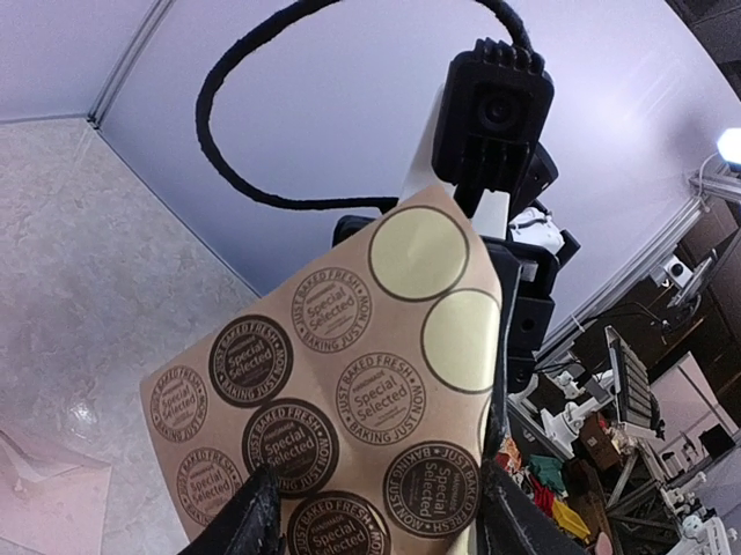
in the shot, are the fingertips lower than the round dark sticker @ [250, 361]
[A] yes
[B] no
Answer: A
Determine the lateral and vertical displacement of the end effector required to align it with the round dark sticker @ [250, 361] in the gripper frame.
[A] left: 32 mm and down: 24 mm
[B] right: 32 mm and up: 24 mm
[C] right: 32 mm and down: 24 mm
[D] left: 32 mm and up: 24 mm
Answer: D
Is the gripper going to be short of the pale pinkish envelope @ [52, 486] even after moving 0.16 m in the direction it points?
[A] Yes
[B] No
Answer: B
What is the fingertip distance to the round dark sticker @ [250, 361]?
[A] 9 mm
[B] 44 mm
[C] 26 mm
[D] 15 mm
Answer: B
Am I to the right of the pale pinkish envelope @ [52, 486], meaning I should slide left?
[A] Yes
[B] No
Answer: A
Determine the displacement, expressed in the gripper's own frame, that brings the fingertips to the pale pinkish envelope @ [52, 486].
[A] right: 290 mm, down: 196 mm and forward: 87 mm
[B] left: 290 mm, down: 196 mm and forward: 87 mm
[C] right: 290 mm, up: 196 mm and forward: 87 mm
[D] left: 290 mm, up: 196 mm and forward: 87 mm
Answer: B
